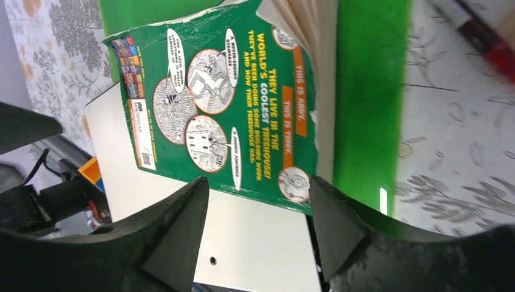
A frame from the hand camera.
forward fingertip travel left to the book at <226, 68>: 71 mm
forward distance from the fingertips along the tool axis to the green sheet at <372, 20>: 68 mm
sideways alignment to the book at <226, 68>: 22 mm to the left
